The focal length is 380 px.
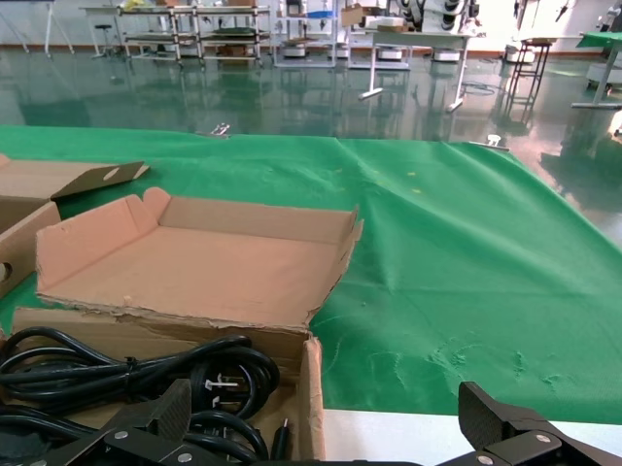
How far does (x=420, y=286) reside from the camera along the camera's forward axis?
357 mm

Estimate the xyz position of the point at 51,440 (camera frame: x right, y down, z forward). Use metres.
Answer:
(-0.149, 0.118, 0.215)

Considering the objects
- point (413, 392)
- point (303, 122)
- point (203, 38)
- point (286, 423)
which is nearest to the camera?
point (286, 423)

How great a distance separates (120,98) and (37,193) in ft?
13.040

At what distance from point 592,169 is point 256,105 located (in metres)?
2.688

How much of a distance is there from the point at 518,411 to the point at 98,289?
0.307m

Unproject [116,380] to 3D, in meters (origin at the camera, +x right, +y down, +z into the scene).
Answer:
(-0.126, 0.093, 0.241)

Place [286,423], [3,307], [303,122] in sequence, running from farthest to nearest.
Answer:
[303,122]
[3,307]
[286,423]

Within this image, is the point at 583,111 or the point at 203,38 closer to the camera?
the point at 583,111

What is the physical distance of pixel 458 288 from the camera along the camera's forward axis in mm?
354

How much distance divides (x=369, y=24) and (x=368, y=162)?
9.323ft

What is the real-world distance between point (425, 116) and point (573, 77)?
7.370 ft

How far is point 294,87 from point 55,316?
4.042 m

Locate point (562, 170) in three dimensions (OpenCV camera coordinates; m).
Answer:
(1.524, -0.393, 2.306)

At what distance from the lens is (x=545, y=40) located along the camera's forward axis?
3438mm

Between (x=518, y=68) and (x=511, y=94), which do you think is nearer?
(x=511, y=94)

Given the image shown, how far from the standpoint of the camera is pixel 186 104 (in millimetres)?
3606

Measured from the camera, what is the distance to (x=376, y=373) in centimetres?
27.3

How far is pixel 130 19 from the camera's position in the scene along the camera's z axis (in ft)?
16.316

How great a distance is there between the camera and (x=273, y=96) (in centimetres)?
376.0

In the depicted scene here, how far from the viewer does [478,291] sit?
351 millimetres

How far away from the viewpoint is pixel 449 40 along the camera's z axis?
277.7cm
